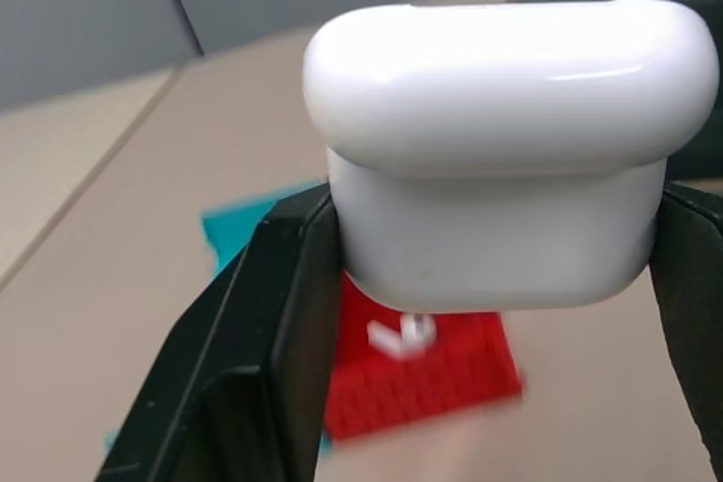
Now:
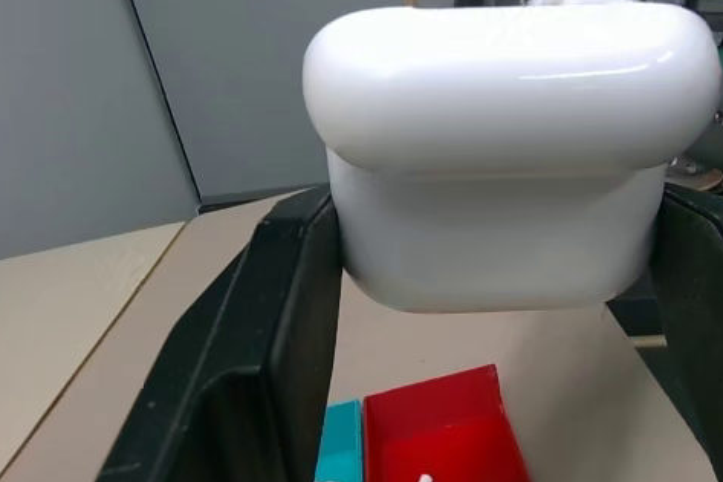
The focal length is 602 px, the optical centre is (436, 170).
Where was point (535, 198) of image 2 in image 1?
moved
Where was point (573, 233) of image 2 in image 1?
moved
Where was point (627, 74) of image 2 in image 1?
moved
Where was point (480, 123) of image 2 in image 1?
moved
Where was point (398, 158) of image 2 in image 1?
moved
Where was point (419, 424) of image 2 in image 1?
hidden
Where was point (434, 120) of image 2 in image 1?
moved
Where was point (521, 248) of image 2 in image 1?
moved
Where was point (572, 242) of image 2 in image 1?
moved
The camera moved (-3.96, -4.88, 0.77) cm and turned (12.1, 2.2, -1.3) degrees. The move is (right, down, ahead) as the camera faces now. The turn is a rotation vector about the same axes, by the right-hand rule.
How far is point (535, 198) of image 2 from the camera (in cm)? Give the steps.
Match in image 1: it moved, so can't triangulate
Depth by eye ~ 8.7 cm
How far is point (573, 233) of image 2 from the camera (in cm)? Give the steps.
Match in image 1: it moved, so can't triangulate
Depth by eye ~ 8.9 cm
